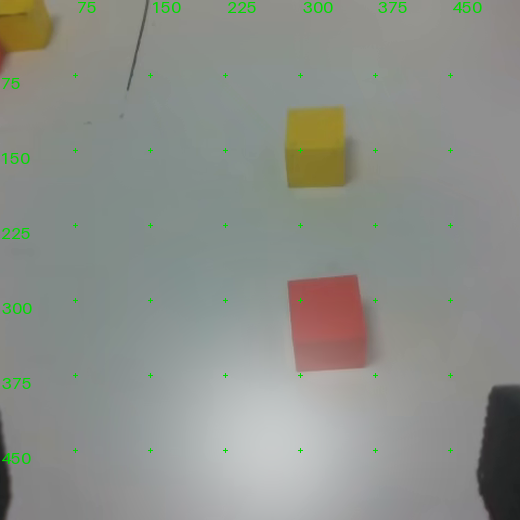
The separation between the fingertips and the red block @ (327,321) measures 25.3 centimeters.
